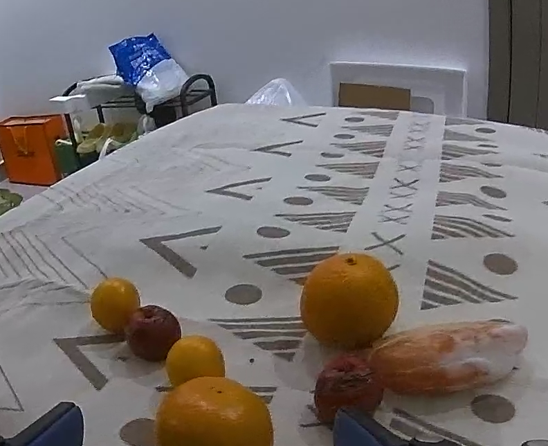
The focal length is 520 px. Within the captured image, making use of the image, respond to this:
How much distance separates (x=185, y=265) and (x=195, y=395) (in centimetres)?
12.8

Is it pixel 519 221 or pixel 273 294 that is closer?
pixel 273 294

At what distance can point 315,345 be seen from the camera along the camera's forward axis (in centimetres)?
21.8

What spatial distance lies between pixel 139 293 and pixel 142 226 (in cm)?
6.9

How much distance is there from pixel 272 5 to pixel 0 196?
1.632m

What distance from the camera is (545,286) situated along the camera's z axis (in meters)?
0.234

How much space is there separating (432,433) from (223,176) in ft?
0.842

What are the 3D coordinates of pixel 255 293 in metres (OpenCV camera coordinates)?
(-0.009, 0.035, 0.255)

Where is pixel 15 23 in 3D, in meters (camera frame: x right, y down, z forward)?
(-1.211, -1.016, 2.164)

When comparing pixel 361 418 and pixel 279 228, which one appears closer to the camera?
pixel 361 418

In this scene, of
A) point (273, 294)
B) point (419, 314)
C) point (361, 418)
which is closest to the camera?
point (361, 418)

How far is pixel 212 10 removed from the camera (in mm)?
1794

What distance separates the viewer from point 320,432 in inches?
6.92

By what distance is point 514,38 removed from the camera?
4.637 ft

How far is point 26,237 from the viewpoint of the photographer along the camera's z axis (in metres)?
0.323

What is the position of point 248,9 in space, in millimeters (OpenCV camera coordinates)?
(-71, -765, 1739)

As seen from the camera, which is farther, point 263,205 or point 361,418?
point 263,205

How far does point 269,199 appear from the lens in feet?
1.101

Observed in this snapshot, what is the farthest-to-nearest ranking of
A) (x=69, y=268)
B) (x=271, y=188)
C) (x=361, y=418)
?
(x=271, y=188)
(x=69, y=268)
(x=361, y=418)

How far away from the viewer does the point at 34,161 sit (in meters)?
2.321

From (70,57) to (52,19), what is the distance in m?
0.208

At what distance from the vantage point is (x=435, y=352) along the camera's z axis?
18.3cm

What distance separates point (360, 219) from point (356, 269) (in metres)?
0.096
